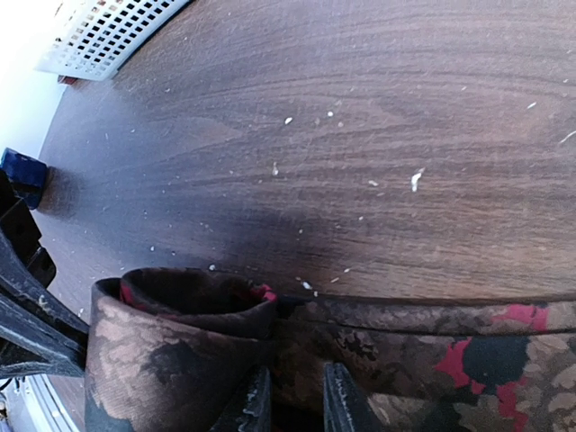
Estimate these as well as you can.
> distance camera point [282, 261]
About 12.2 centimetres.
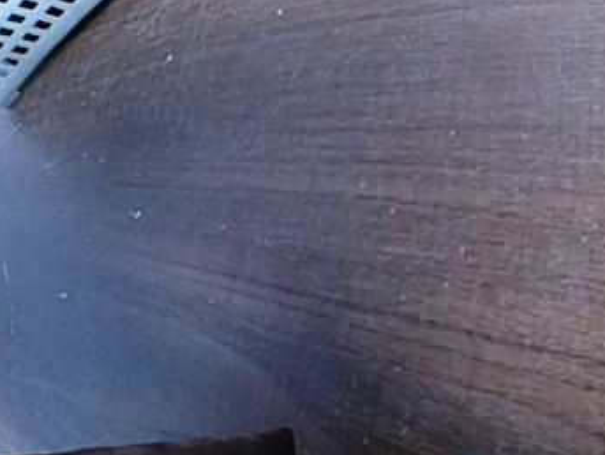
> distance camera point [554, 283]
About 10.0 centimetres.
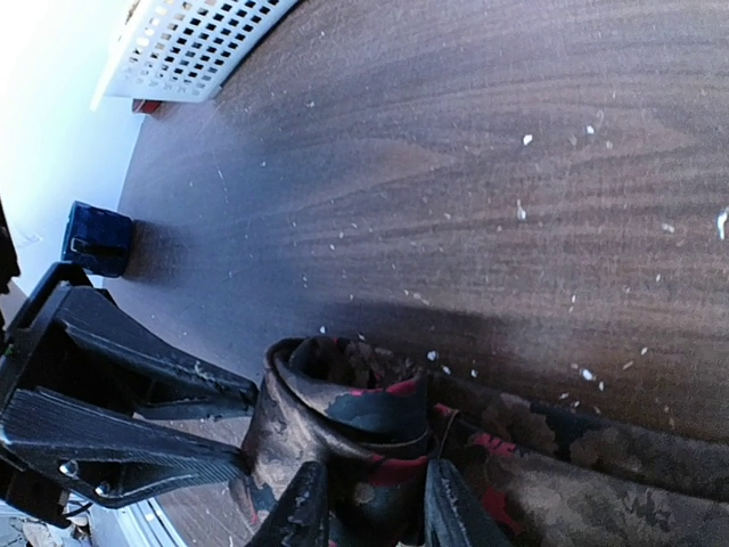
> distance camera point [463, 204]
About 12.8 centimetres.
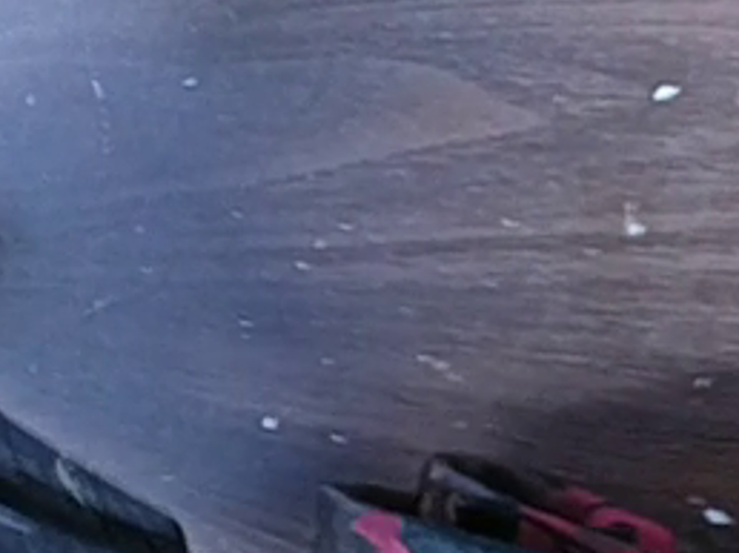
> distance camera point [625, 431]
About 15.2 centimetres.
